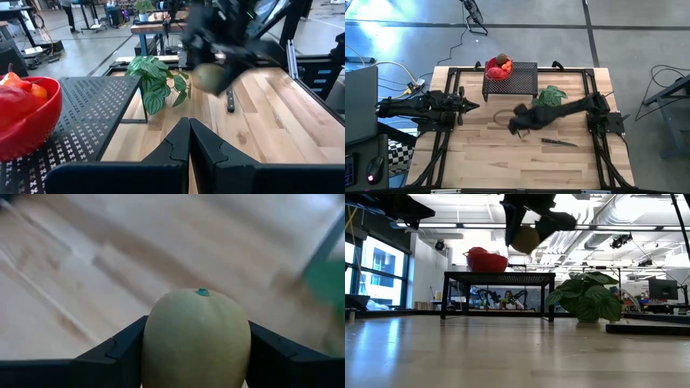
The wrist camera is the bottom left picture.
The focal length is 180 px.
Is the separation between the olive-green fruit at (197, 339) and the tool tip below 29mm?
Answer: no
